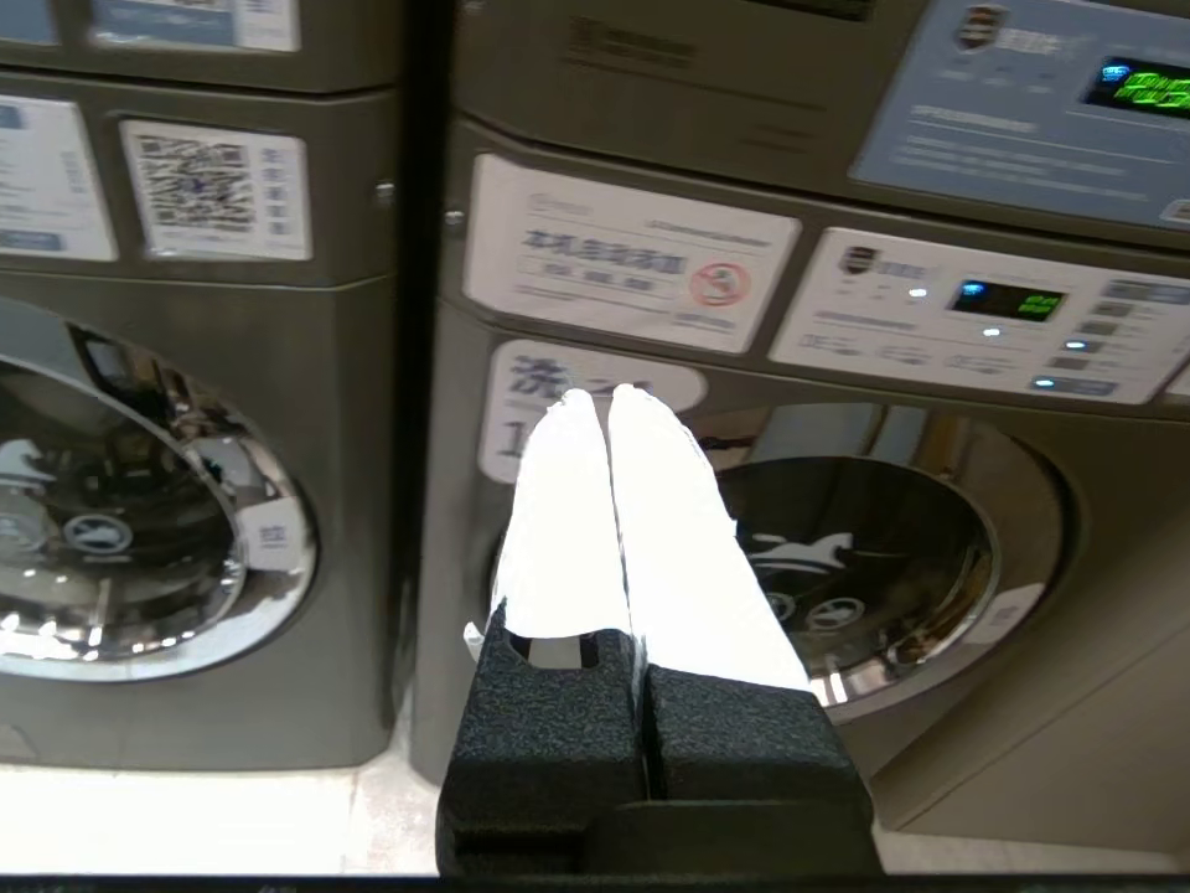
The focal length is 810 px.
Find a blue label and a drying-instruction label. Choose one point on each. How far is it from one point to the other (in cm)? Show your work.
Blue label: at (1186, 150), depth ≈ 43.0 cm
Drying-instruction label: at (598, 256), depth ≈ 49.9 cm
Gap across the image ≈ 31.4 cm
Depth gap = 49.9 - 43.0 = 6.9 cm
Distance = √(gap across the image² + depth gap²) = √(31.4² + 6.9²) = 32.1 cm
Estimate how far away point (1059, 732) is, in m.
0.970
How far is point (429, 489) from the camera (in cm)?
71.4
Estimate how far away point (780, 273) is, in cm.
49.7
